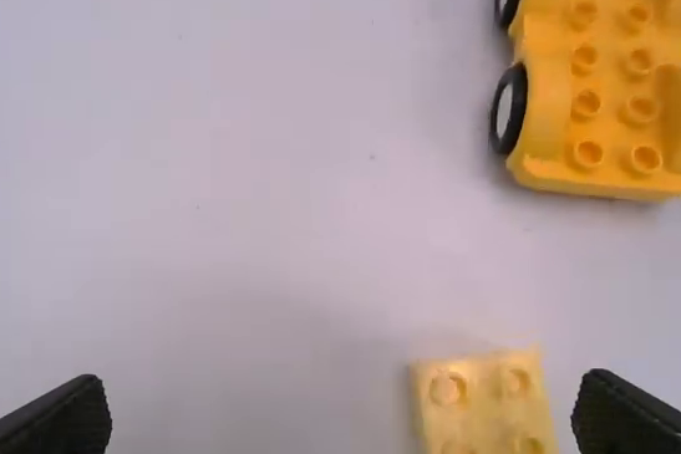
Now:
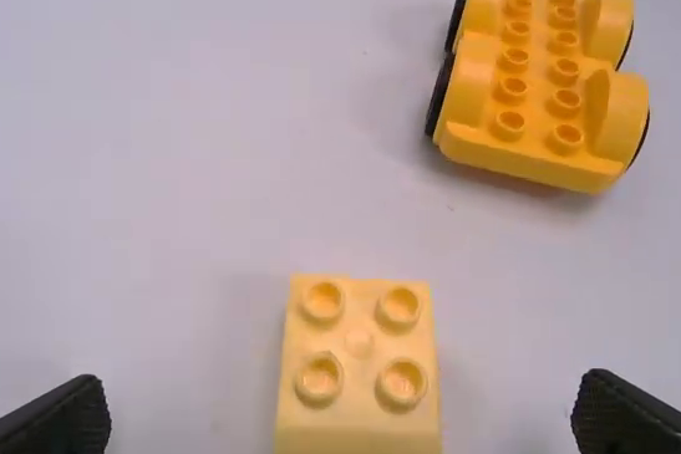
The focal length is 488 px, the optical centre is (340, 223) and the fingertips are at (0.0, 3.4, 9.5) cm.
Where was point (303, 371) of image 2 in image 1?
out of view
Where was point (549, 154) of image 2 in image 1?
[626, 180]
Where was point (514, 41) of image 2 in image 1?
[583, 30]
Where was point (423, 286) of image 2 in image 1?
[532, 359]
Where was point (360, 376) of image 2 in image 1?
out of view
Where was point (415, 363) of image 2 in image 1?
[537, 441]
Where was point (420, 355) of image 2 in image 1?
[537, 427]
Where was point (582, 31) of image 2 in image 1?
out of view
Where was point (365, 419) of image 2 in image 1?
out of view
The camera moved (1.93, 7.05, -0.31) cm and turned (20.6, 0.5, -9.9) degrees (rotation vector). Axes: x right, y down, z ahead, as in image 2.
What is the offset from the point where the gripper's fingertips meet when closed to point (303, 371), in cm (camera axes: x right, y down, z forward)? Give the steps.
Same point in image 1: out of view, so can't triangulate
Estimated depth ≈ 9.1 cm
Right of the camera = (x − centre x) × depth ÷ focal length = (303 − 340) × 9.1 ÷ 488 = -0.7 cm
Down from the camera = (y − centre y) × depth ÷ focal length = (371 − 223) × 9.1 ÷ 488 = 2.8 cm
From the fingertips = (right, down, depth) − fingertips = (-0.7, 2.8, 9.1) − (0.0, 3.4, 9.5) = (-0.7, -0.6, -0.4) cm
Between the fingers? yes
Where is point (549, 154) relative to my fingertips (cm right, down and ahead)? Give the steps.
Same point in image 1: (626, 180)
Lens distortion: small
Corrected for the turn = (626, 180) rotated by (-20.6, -0.5, 9.9) degrees = (623, 411)
Shift in y = 411 − 154 = 257 px
Pixels from centre = 411 − 223 = 188 px
Depth = (focal length × move down − pixels from centre × move ahead) ÷ shift = (488 × 7.05 − 188 × (-0.31)) ÷ 257 = (3440.4 − (-58.28)) ÷ 257 = 3498.68 ÷ 257 = 13.6 cm
Right of the camera = (x − centre x) × depth ÷ focal length = (549 − 340) × 13.6 ÷ 488 = 5.8 cm
Down from the camera = (y − centre y) × depth ÷ focal length = (154 − 223) × 13.6 ÷ 488 = -1.9 cm
From the fingertips = (right, down, depth) − fingertips = (5.8, -1.9, 13.6) − (0.0, 3.4, 9.5) = (5.8, -5.3, 4.1) cm
Between the fingers? no
